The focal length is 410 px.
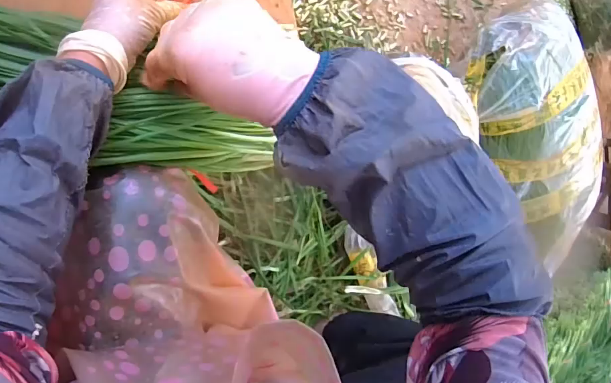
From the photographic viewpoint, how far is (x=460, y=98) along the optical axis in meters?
0.713

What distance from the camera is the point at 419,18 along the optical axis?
33.87 inches

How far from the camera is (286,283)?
0.664 m

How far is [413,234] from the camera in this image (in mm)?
235

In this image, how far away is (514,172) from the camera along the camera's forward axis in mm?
854

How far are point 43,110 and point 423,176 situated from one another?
22.6 cm

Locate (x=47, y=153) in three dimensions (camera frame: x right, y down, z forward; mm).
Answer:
(-152, -22, 209)

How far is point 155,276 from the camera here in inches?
12.05

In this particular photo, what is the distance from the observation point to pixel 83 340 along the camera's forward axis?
295 mm

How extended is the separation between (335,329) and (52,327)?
47.3 cm

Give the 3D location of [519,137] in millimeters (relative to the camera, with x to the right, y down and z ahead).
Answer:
(486, -109, 819)

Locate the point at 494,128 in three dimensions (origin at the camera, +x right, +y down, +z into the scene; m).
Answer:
(0.424, -0.127, 0.830)

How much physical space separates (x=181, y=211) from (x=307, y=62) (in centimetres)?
16.3

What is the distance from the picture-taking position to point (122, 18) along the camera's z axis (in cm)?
25.5

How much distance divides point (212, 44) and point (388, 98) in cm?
10.9

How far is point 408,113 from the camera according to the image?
8.79 inches
